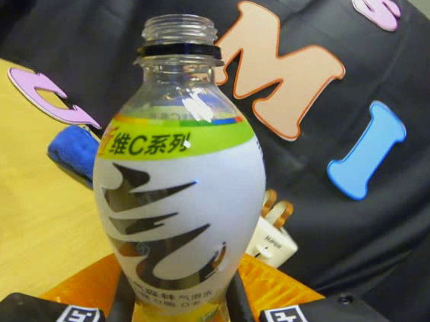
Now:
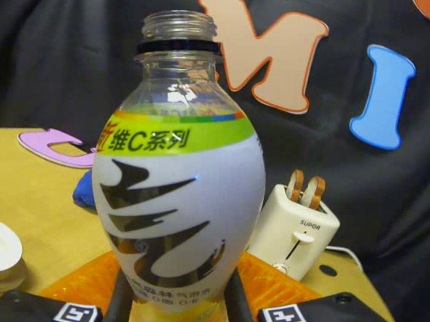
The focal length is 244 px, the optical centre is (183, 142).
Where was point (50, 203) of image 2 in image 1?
[23, 147]
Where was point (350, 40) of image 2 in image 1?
[360, 90]
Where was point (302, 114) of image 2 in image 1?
[290, 141]
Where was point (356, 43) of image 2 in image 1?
[363, 94]
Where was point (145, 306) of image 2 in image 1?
moved
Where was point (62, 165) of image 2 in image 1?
[44, 112]
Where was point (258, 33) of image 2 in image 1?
[280, 54]
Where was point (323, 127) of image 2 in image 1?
[303, 159]
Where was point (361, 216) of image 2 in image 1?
[309, 250]
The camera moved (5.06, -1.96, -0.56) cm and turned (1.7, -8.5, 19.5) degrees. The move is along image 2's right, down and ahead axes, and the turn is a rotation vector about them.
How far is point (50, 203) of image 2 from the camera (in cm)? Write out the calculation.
Same point in image 1: (23, 147)
Lens distortion: too large to triangulate
Depth by eye ≈ 41.3 cm
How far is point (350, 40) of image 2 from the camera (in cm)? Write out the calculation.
Same point in image 1: (360, 90)
Lens distortion: too large to triangulate
Depth by eye ≈ 51.5 cm
